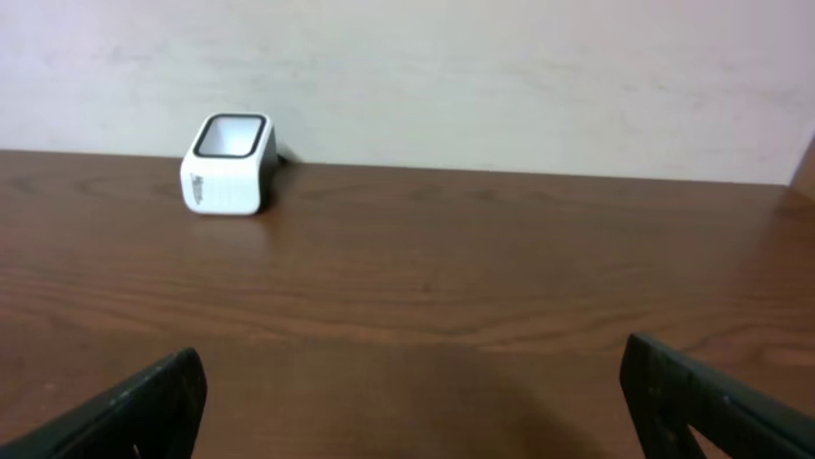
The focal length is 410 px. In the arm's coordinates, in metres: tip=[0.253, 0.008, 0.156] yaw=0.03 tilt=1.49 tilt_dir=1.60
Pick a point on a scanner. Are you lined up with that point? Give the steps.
Scanner: at (229, 162)
Going straight down, the gripper lands: below the image
Offset right in the image ≈ -0.191 m
Offset up in the image ≈ 0.360 m
Image right, in the arm's axes = (cos(yaw), sin(yaw)) = (cos(0.03), sin(0.03)) = (1.000, 0.030)
Image up, in the arm's axes = (-sin(yaw), cos(yaw)) = (-0.030, 1.000)
Move = offset right × image right + offset up × image up = -0.191 × (1.000, 0.030) + 0.360 × (-0.030, 1.000) = (-0.202, 0.354) m
Target = tip + move = (0.253, 0.008) + (-0.202, 0.354) = (0.051, 0.362) m
Distance to move = √((-0.202)² + 0.354²) = 0.408 m
Lined up (within 0.02 m)? 0.408 ≥ 0.02, so no
